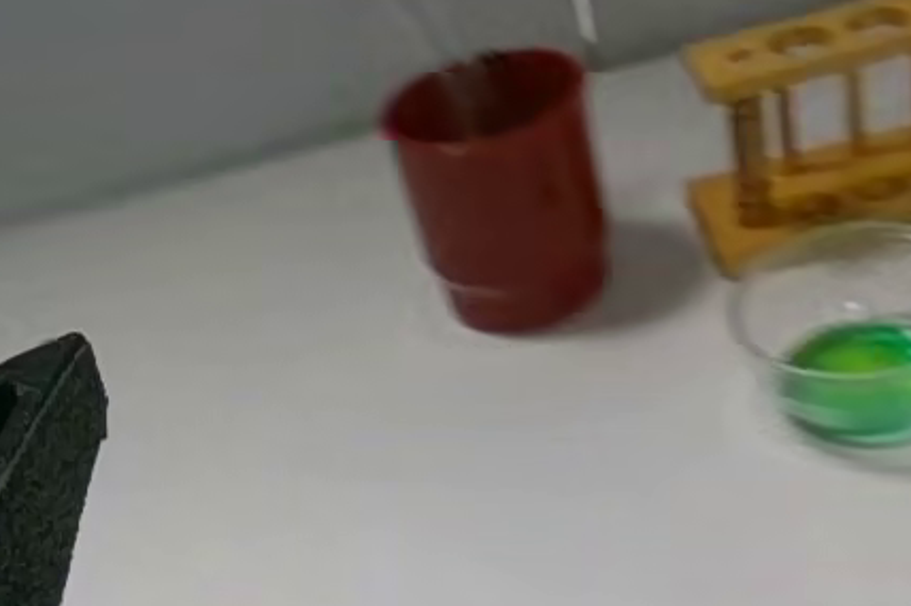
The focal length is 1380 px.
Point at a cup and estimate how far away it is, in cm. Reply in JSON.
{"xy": [520, 160], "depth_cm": 50.5}
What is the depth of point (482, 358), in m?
0.543
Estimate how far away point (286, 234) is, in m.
0.653
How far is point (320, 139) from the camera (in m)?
0.740
